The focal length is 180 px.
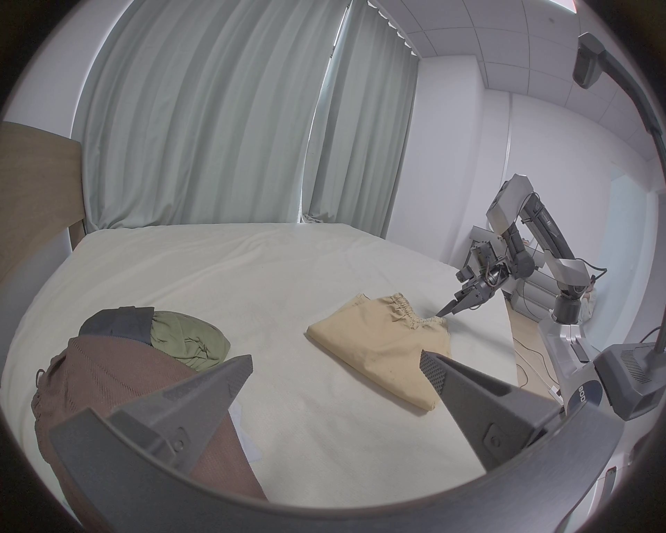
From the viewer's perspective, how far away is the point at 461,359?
0.320m

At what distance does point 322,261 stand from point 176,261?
1.684 ft

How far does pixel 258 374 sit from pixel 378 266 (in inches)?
25.45

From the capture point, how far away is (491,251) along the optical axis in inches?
12.48

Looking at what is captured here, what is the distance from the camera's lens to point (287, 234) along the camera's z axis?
3.295 ft

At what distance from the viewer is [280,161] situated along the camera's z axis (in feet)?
3.647

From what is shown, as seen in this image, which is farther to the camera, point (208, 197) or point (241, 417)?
point (208, 197)

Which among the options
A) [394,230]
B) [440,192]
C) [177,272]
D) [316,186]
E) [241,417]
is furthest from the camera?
[394,230]

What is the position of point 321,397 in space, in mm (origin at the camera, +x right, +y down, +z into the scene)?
(-16, 187, 222)

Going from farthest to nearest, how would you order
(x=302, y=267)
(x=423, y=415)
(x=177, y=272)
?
(x=302, y=267)
(x=177, y=272)
(x=423, y=415)

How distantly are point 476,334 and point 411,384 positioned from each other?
34.4 cm

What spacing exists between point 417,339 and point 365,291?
9.79 inches

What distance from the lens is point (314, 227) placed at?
1.323 metres

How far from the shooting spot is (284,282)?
493 millimetres

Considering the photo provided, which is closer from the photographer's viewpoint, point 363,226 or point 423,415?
point 423,415

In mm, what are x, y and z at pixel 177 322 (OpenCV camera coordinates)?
(-252, 90, 226)

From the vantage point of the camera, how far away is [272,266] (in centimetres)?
57.4

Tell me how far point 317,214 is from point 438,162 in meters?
1.581

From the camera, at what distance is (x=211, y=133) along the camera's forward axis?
2.449 ft

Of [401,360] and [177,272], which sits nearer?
[401,360]

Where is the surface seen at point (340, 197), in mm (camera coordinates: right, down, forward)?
(72, -655, 1625)

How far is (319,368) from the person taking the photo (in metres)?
0.268

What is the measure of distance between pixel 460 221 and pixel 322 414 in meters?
2.365
